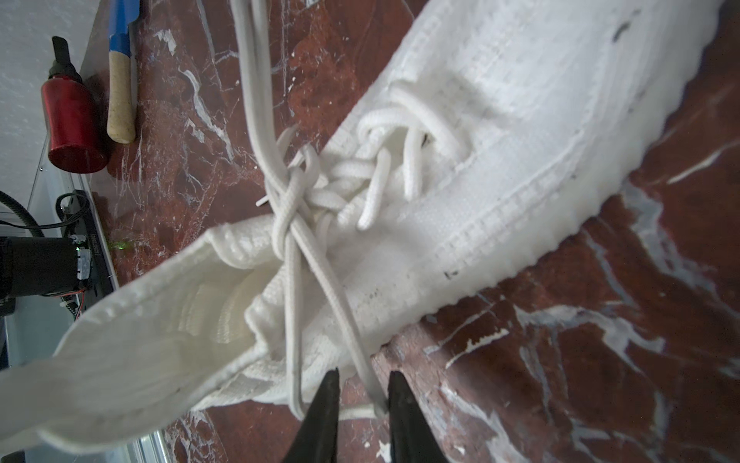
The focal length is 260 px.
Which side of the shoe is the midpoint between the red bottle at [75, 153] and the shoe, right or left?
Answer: left
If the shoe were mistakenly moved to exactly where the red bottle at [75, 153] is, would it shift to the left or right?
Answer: left
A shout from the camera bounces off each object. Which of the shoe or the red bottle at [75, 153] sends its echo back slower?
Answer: the red bottle
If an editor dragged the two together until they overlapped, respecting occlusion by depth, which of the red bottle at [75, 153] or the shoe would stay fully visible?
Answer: the shoe
